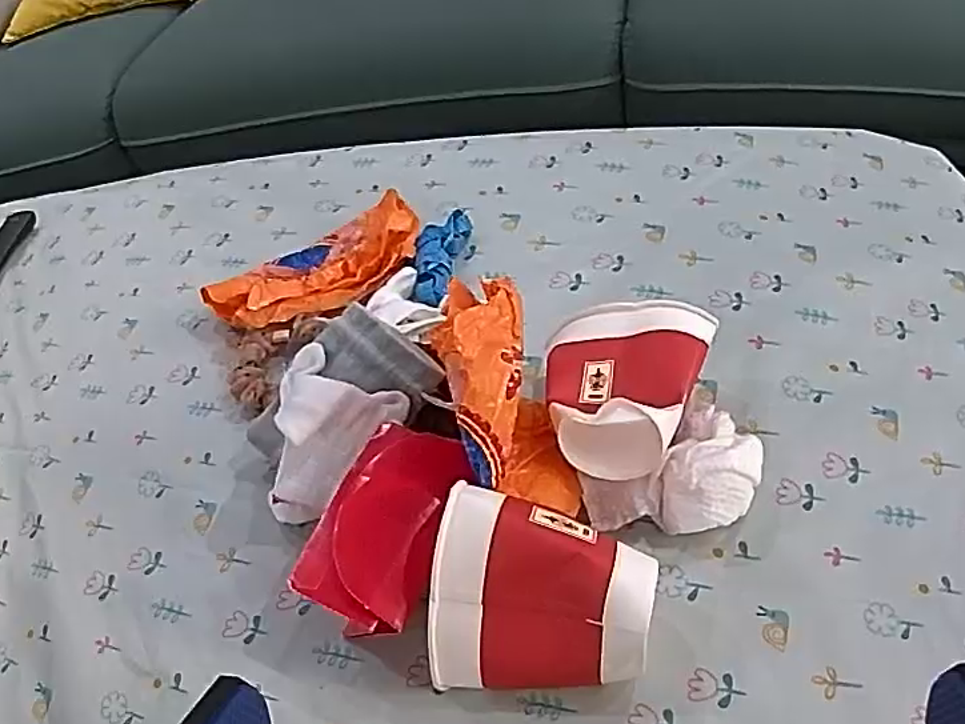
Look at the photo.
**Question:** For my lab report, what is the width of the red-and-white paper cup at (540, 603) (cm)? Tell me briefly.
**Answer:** To grasp the red-and-white paper cup at (540, 603), the gripper must open about 8.5 cm.

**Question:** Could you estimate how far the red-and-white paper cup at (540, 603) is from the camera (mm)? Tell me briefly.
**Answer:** The range from the camera to the red-and-white paper cup at (540, 603) is 312 mm.

